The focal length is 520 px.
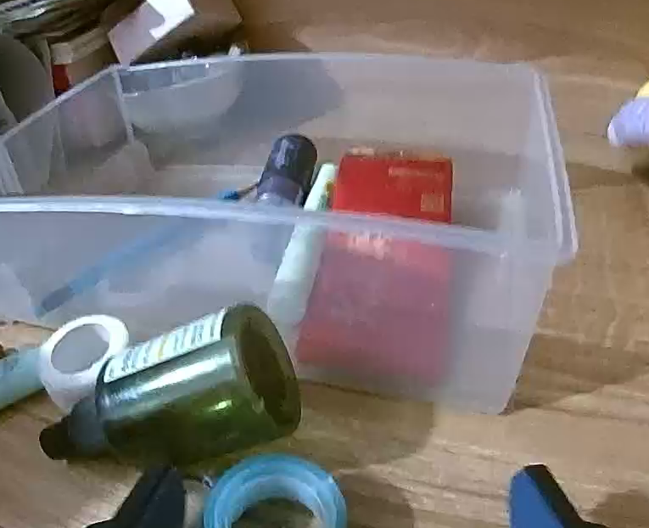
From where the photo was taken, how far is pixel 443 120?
0.27 meters

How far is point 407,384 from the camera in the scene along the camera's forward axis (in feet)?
0.57

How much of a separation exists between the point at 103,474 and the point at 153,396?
5.2 centimetres

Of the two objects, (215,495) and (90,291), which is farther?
(90,291)

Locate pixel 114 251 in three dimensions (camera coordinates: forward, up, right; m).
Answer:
(0.171, 0.006, -0.072)

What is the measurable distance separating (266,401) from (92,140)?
230 millimetres

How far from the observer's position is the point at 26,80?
31.9 centimetres

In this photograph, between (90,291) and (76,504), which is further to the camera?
(90,291)

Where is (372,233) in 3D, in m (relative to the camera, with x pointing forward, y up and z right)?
(0.133, 0.008, 0.012)

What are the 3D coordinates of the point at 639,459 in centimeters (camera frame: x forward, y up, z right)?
(14.6, -6.3, 10.8)

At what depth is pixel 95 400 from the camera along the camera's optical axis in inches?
5.75

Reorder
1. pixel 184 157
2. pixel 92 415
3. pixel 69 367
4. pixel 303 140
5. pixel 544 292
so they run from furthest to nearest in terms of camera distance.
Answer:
pixel 184 157 > pixel 303 140 > pixel 69 367 > pixel 92 415 > pixel 544 292

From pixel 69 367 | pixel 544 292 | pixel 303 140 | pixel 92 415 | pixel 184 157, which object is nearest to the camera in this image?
pixel 544 292

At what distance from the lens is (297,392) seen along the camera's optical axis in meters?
0.16

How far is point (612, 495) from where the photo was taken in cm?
13.7

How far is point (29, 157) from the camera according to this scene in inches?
9.70

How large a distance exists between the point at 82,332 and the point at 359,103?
0.595ft

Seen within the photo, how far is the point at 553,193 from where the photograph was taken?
0.14 metres

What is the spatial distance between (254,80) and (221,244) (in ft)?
0.54

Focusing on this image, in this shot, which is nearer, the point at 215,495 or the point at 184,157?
the point at 215,495

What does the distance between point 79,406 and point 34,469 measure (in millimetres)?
40

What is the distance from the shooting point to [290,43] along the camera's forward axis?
387mm

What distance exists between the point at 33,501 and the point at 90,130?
0.22 metres
